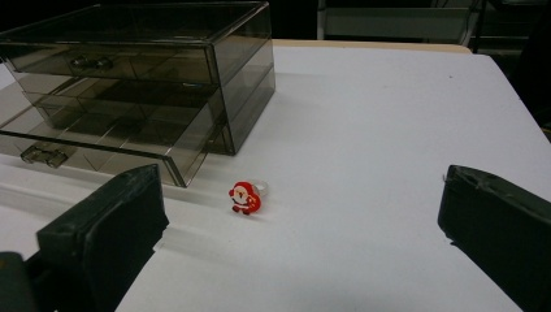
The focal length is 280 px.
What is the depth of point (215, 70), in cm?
21.4
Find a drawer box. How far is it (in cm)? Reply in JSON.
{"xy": [144, 77], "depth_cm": 23.7}
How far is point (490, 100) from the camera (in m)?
0.309
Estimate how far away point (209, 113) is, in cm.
22.8
